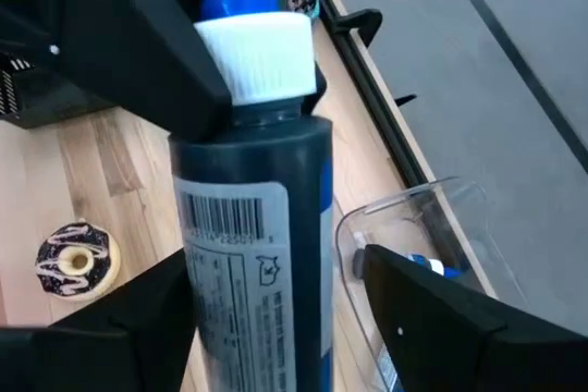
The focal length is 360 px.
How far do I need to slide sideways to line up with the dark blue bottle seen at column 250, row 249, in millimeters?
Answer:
left 11
